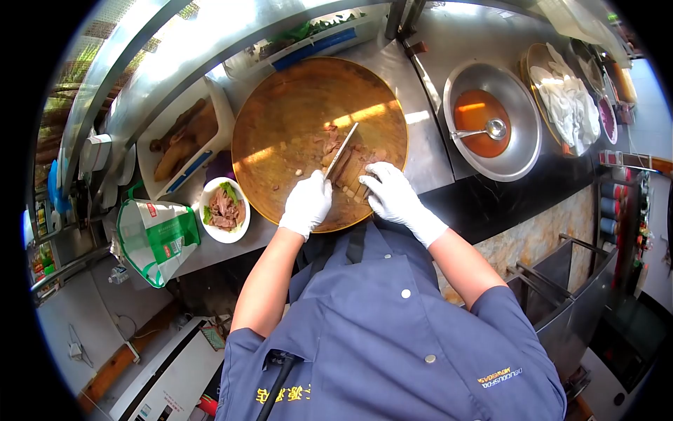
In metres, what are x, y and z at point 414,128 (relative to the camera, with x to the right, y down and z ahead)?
(0.171, -0.266, 0.573)

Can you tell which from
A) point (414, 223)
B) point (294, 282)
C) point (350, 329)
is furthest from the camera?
point (294, 282)

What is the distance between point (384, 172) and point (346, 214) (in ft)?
0.483

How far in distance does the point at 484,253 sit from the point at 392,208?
1.358 m

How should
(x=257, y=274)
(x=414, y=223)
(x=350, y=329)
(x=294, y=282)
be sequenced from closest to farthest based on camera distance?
1. (x=350, y=329)
2. (x=257, y=274)
3. (x=414, y=223)
4. (x=294, y=282)

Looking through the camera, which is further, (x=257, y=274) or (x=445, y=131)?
(x=445, y=131)

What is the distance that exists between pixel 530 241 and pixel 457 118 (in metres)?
1.613

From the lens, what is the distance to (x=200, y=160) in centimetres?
48.1

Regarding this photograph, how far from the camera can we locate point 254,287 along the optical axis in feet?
1.082

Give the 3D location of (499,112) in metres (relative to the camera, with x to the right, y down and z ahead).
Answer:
(0.477, -0.354, 0.530)

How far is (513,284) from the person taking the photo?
1343mm

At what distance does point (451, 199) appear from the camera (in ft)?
4.608

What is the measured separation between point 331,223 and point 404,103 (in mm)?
406

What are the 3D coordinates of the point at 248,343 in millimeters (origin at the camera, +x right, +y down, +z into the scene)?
(-167, 193, 268)

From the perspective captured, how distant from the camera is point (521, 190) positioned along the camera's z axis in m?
1.309

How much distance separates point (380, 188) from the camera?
461 mm

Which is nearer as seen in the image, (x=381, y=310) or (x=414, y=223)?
(x=381, y=310)

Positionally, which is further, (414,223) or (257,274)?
(414,223)

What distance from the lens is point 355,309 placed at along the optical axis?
288 mm

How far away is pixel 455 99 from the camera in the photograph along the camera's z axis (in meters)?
0.530

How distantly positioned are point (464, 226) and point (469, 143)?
973 millimetres

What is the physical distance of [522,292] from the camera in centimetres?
134.0

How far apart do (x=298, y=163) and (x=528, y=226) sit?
1.868 m
